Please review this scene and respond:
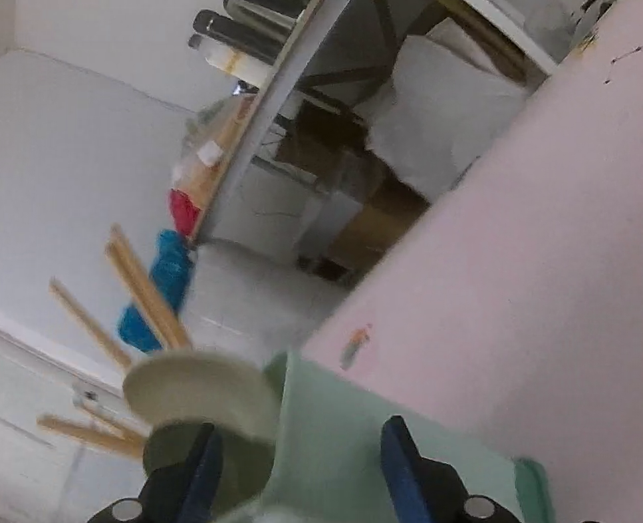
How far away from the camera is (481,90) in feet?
3.829

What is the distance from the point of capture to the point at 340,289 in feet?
3.752

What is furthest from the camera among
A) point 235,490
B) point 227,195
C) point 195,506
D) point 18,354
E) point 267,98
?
point 18,354

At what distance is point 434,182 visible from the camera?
1.277m

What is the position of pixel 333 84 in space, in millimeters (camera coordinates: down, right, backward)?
(-869, 67, -1865)

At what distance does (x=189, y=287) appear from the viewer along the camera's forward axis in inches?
43.22

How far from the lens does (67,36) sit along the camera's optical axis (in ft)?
6.699

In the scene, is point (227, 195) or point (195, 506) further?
point (227, 195)

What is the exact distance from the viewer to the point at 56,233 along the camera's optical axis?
1.643 m

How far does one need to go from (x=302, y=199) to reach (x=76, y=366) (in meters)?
1.304

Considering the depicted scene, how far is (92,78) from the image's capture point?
223.1 centimetres

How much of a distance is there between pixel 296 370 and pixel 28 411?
76.20 inches

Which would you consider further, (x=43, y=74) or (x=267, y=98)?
(x=43, y=74)

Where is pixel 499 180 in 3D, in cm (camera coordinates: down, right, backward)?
(-7.1, 14.6, -31.1)

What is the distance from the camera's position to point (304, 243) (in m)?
1.375

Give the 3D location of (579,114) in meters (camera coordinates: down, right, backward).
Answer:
(-0.118, 0.191, -0.247)

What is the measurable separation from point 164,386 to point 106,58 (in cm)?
281.5

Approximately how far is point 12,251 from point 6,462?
969 millimetres

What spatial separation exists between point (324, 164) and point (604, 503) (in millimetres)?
1771

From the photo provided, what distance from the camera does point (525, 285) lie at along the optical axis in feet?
0.750

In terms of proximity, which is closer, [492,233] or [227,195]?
[492,233]

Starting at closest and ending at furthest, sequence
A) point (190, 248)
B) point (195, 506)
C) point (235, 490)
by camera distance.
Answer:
point (195, 506), point (235, 490), point (190, 248)

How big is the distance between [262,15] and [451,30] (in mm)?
642
